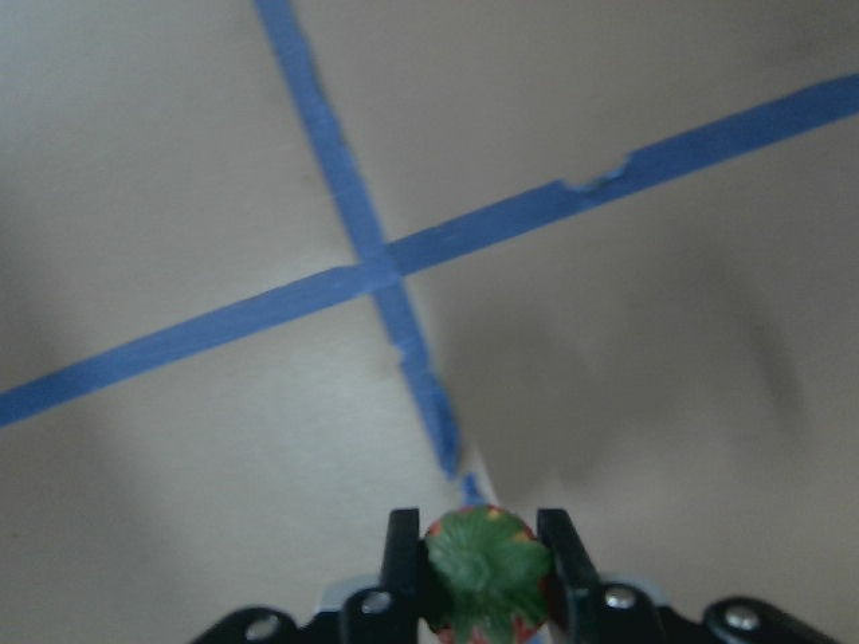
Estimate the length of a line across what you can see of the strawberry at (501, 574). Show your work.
Physical size ~ 2.3 cm
Endpoints: (435, 574), (546, 574)
Size in pixels = 546 - 435 = 111 px
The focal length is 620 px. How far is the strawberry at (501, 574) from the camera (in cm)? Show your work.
Depth = focal length * physical size / size in pixels = 620 * 2.3 / 111 = 12.8 cm
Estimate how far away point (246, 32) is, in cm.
16.1
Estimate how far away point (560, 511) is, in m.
0.155
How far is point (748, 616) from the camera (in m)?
0.103
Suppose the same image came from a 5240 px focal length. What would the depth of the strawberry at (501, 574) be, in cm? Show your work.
Depth = focal length * physical size / size in pixels = 5240 * 2.3 / 111 = 108.6 cm
